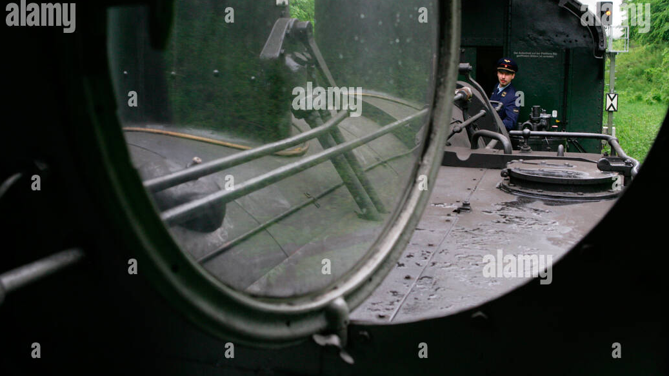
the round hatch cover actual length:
60cm.
